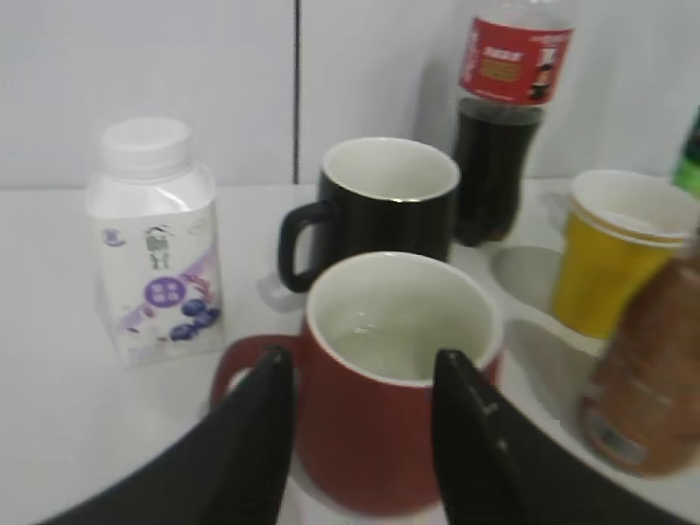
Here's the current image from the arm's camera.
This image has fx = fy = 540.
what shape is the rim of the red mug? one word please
round

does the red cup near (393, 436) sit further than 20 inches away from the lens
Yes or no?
no

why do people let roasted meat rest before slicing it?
resting helps the meat hold onto its juices when it's cut.

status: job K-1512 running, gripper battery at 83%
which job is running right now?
job K-1512

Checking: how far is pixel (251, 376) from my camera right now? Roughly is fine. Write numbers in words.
four inches

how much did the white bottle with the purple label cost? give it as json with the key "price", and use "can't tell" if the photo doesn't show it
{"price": "can't tell"}

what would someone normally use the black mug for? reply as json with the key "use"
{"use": "drinking hot or cold drinks"}

